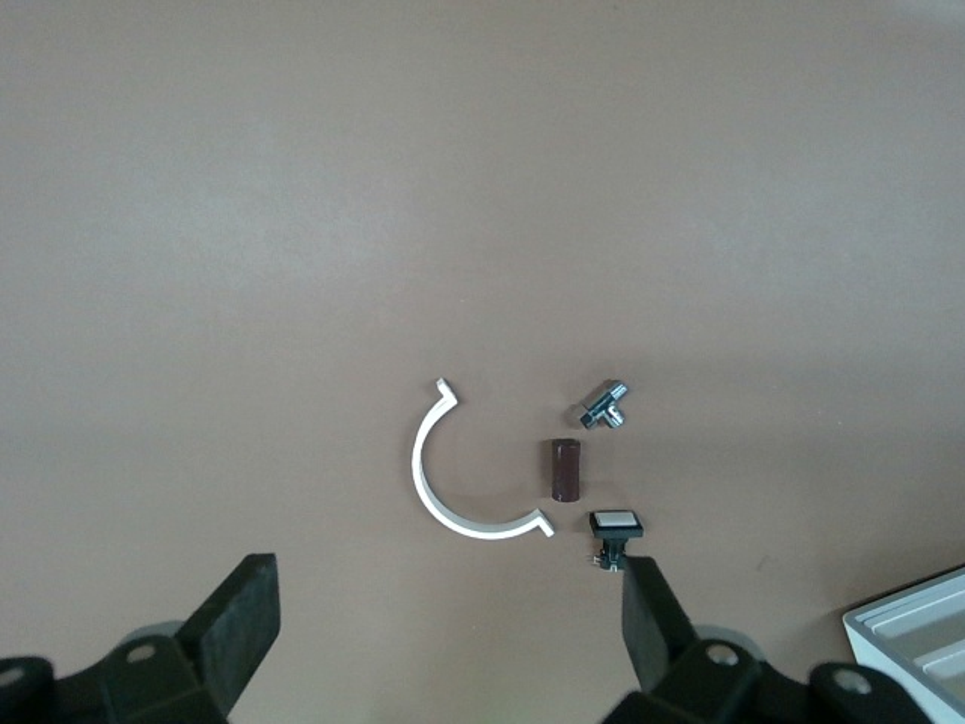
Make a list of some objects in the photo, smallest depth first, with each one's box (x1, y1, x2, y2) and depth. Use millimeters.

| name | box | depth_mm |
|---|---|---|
| metal pipe fitting | [579, 380, 629, 428] | 598 |
| dark brown cylinder | [550, 439, 581, 502] | 599 |
| white curved plastic handle | [412, 379, 555, 540] | 614 |
| black plastic part | [590, 510, 644, 570] | 623 |
| light gray plastic tray | [844, 567, 965, 724] | 634 |

